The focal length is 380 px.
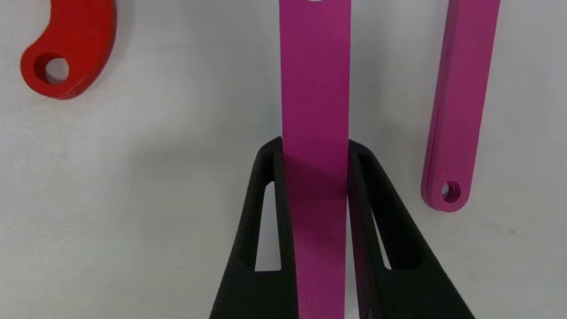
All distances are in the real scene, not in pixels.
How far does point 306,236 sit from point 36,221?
3.62 inches

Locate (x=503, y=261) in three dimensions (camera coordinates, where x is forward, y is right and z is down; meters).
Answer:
(0.163, 0.098, 0.045)

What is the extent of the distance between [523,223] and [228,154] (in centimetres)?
13.3

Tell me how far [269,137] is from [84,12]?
7.3 cm

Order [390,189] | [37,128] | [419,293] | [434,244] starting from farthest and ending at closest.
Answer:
[434,244] → [37,128] → [390,189] → [419,293]

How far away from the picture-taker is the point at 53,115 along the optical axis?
127 millimetres

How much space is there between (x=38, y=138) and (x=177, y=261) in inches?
2.49

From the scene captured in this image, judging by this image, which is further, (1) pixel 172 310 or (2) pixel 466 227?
(2) pixel 466 227

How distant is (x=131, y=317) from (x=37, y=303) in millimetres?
32

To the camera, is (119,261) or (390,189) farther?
(119,261)

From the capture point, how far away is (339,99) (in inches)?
4.27

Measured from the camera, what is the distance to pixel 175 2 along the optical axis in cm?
13.3

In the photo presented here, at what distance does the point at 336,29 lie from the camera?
0.104 m

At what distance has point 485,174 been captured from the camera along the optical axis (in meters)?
0.160

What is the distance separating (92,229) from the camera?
0.430 ft

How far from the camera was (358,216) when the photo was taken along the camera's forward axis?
0.098 meters

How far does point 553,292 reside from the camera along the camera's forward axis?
0.169m

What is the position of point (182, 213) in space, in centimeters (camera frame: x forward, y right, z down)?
(13.7, -3.7, 2.0)

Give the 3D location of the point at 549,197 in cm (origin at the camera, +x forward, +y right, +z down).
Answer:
(16.6, 12.0, 1.7)

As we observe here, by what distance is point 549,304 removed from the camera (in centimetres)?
16.9

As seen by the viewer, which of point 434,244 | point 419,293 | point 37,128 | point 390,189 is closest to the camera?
point 419,293

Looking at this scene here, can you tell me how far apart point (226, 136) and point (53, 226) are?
0.067 m

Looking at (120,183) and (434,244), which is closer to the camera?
(120,183)
